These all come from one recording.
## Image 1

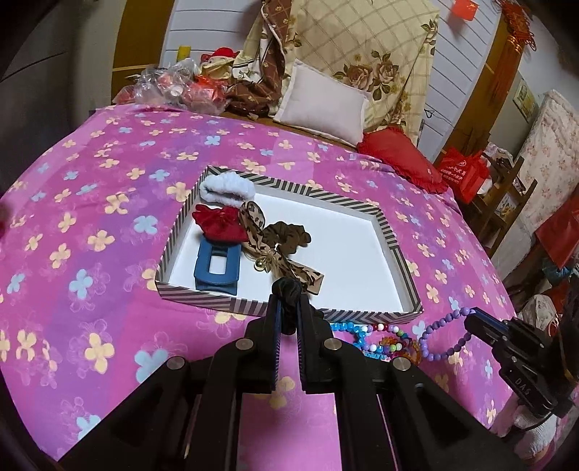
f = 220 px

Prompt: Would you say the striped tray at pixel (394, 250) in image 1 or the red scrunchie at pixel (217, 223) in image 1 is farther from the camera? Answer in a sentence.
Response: Seen from the camera, of the striped tray at pixel (394, 250) in image 1 and the red scrunchie at pixel (217, 223) in image 1 the further one is the striped tray.

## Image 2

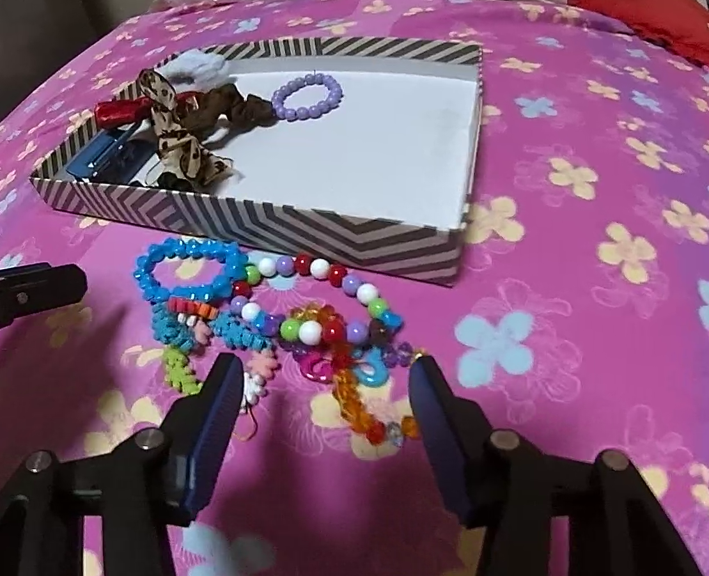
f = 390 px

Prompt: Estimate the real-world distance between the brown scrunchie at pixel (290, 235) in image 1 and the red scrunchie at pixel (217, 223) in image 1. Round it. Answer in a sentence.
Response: The brown scrunchie at pixel (290, 235) in image 1 and the red scrunchie at pixel (217, 223) in image 1 are 0.09 metres apart.

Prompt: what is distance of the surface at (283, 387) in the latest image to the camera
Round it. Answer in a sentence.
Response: The estimated depth of the surface at (283, 387) in the latest image from the camera is 0.16 metres.

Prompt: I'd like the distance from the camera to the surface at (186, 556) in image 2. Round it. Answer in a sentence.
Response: Measured from the camera, the surface at (186, 556) in image 2 is 0.12 metres away.

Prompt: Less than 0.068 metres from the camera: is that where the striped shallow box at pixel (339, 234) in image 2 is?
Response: No.

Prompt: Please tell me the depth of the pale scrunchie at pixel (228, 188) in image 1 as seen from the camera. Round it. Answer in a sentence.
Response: Judging by eye, the pale scrunchie at pixel (228, 188) in image 1 is 0.30 metres from the camera.

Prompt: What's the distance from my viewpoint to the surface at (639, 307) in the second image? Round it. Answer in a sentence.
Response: Relative to the camera, the surface at (639, 307) in the second image sits at a depth of 0.16 metres.

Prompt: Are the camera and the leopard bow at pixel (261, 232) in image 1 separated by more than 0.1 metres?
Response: Yes.

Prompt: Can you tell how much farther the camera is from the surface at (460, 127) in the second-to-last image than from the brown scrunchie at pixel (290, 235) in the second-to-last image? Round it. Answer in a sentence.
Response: The surface at (460, 127) in the second-to-last image is farther from the camera than the brown scrunchie at pixel (290, 235) in the second-to-last image by 0.71 metres.

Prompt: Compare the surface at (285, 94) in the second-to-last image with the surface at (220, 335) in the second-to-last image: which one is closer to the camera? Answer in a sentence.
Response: From the camera's viewpoint, the closer of the surface at (285, 94) in the second-to-last image and the surface at (220, 335) in the second-to-last image is the surface at (220, 335) in the second-to-last image.

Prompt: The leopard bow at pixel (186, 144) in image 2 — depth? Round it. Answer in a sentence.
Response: Relative to the camera, the leopard bow at pixel (186, 144) in image 2 sits at a depth of 0.22 metres.

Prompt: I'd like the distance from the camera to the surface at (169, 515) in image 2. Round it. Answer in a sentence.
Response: The camera is separated from the surface at (169, 515) in image 2 by 0.06 metres.

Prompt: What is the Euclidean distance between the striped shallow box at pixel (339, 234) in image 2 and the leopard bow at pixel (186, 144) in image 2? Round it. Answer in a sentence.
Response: Between the striped shallow box at pixel (339, 234) in image 2 and the leopard bow at pixel (186, 144) in image 2, the distance is 0.13 metres.

